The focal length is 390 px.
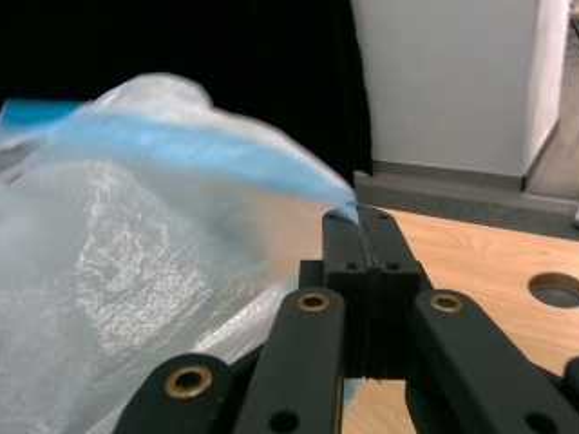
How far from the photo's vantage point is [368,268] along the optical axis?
0.080m

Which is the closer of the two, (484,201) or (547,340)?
(547,340)

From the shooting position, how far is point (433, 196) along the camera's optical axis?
5.830 ft

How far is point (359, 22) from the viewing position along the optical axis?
1.708 meters

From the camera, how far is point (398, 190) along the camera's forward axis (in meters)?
1.893

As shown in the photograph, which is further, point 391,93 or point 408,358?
point 391,93

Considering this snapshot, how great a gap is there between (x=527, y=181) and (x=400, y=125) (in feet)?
2.023

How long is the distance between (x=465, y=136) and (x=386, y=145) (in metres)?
0.399

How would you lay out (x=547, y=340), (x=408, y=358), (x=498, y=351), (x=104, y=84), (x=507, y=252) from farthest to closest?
(x=104, y=84) → (x=507, y=252) → (x=547, y=340) → (x=408, y=358) → (x=498, y=351)

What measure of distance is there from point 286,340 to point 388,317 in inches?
1.05

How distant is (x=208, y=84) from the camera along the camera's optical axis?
1.414 m

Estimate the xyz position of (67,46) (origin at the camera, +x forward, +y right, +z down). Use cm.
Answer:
(108.0, -58.1, -45.1)

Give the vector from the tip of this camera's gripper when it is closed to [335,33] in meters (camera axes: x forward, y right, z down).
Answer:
(1.430, 0.167, -0.733)

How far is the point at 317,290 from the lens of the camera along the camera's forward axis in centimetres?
7.4

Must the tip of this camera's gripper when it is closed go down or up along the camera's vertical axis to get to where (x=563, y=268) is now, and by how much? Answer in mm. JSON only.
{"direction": "down", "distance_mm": 44}

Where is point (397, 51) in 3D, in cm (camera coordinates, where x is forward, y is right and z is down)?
(167.0, 46.9, -71.9)

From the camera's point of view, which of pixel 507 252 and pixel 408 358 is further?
pixel 507 252

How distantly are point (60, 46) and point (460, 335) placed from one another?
1.273m

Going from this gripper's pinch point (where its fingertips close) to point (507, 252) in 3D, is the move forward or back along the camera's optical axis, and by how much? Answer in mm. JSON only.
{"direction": "forward", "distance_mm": 287}

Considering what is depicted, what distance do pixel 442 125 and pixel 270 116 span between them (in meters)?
0.767

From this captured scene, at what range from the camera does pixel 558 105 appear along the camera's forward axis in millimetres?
1949

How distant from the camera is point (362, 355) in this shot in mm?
81

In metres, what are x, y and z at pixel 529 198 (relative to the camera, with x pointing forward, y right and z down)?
(1.561, 1.001, -0.079)

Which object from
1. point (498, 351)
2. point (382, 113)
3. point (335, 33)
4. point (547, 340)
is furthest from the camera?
point (382, 113)

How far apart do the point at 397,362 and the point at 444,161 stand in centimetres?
187.8

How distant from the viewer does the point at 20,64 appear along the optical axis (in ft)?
3.355

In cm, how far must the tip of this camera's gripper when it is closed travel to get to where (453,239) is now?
37.0
